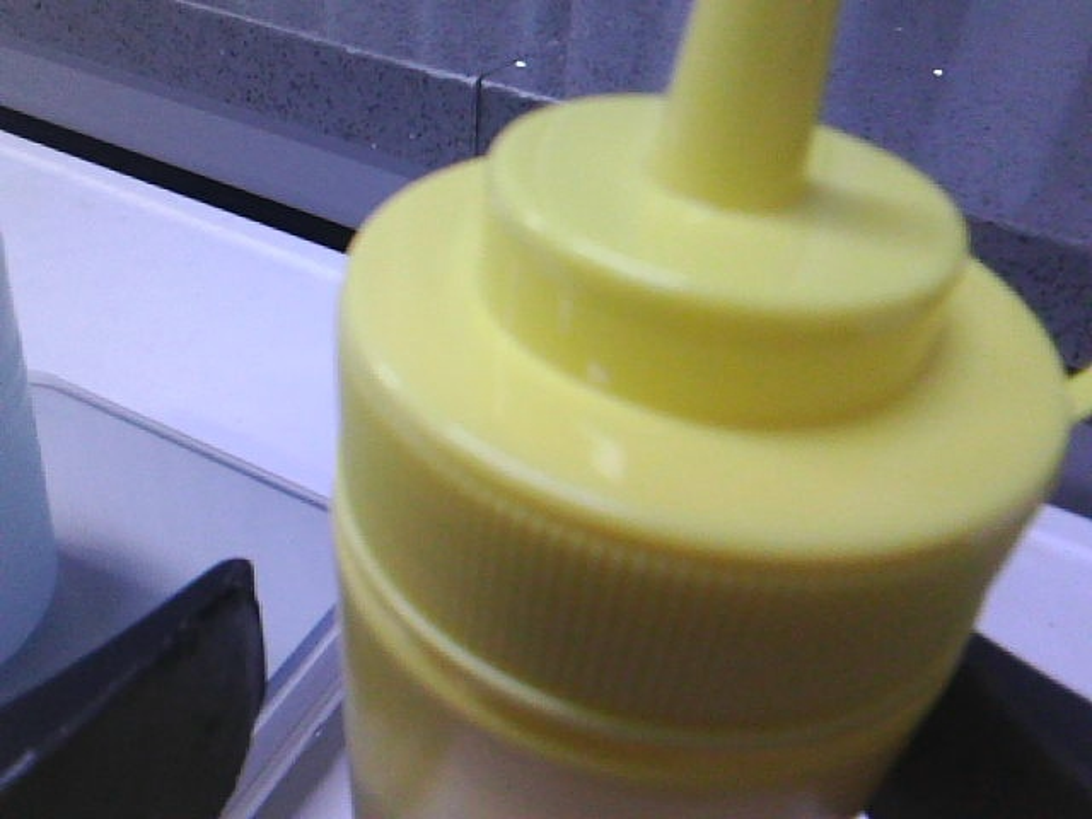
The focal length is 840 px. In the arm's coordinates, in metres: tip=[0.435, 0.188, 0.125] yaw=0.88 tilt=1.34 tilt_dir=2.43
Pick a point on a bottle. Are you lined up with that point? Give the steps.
Bottle: pixel (703, 425)
Going straight down, the gripper lands at: (562, 620)
Error right in the image ≈ 0.004 m
Error up in the image ≈ -0.033 m (measured parallel to the ground, though from here the point appears above the landing spot)
Image right, in the arm's axes = (cos(yaw), sin(yaw)) = (cos(0.88), sin(0.88)) = (0.637, 0.771)
Image up, in the arm's axes = (-sin(yaw), cos(yaw)) = (-0.771, 0.637)
Move = error right × image right + error up × image up = 0.004 × (0.637, 0.771) + (-0.033) × (-0.771, 0.637) = (0.028, -0.018) m
New position = tip + move = (0.435, 0.188) + (0.028, -0.018) = (0.463, 0.170) m
Length of the move = √(0.028² + (-0.018)²) = 0.033 m
Lined up (within 0.02 m)? 0.033 ≥ 0.02, so no
